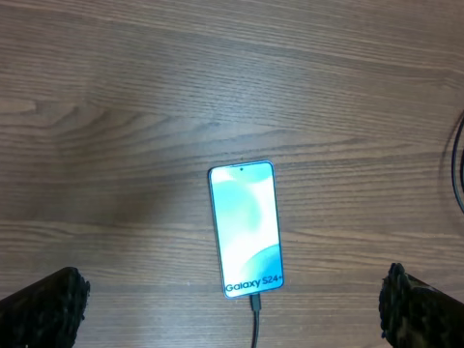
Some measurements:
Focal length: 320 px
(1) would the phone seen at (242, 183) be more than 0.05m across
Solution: yes
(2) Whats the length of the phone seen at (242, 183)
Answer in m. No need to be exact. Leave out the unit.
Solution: 0.16
